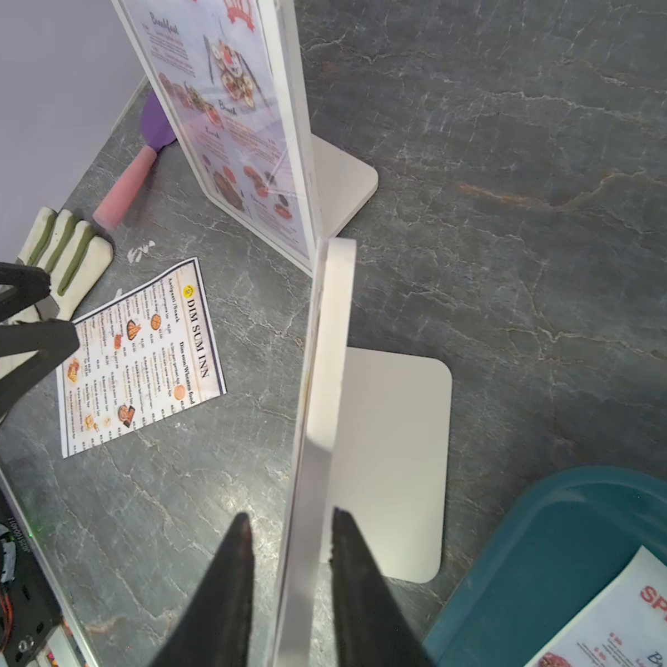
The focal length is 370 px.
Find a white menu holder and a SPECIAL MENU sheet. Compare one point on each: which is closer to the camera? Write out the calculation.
White menu holder: at (373, 401), depth ≈ 29.8 cm
SPECIAL MENU sheet: at (139, 371), depth ≈ 38.5 cm
Comparison: 29.8 < 38.5
Closer: white menu holder
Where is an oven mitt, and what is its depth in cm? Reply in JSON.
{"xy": [61, 248], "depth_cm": 45.4}
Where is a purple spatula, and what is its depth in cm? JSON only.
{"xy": [158, 133], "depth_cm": 43.8}
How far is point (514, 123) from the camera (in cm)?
30.5
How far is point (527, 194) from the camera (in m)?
0.29
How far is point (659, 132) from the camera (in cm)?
26.9
